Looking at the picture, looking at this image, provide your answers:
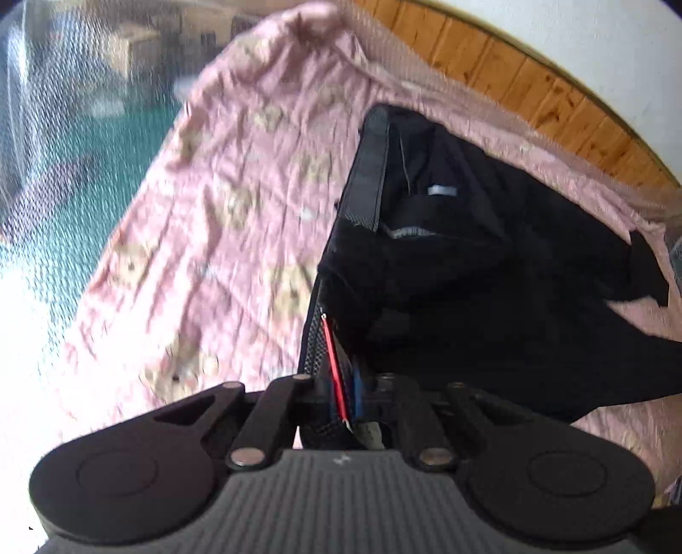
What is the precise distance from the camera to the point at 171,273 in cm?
30.8

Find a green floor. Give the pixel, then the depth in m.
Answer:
(85,213), 0.312 m

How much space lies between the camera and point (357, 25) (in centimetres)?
41.7

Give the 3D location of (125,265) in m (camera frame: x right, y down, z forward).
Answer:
(-0.243, -0.028, 0.299)

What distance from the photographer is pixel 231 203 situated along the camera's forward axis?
1.209 feet

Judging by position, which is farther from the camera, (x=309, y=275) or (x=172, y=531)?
(x=309, y=275)

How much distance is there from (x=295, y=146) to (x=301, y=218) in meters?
0.137

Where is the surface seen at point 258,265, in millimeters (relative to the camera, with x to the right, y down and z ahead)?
(-91, -27, 339)

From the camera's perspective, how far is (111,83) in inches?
12.50

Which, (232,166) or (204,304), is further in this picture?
(232,166)

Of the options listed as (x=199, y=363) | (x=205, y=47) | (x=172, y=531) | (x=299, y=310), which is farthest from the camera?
(x=205, y=47)

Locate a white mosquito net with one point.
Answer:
[56, 128]

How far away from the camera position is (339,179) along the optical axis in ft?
1.422

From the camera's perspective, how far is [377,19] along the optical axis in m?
0.409

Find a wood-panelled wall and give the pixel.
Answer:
[512, 73]

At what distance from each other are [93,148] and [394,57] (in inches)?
21.30

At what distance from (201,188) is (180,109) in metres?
0.193

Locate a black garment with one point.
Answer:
(469, 273)

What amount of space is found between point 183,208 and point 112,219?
0.099 metres

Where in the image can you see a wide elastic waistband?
[369, 171]

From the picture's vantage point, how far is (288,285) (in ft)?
1.101

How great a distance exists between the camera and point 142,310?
28.3 cm
